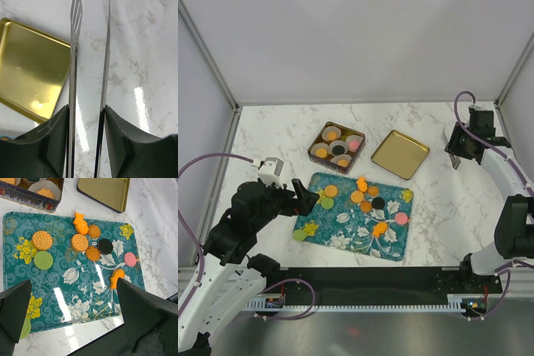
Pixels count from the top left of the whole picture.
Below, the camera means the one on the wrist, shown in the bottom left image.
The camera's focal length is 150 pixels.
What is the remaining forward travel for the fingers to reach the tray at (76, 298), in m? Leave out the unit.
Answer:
0.089
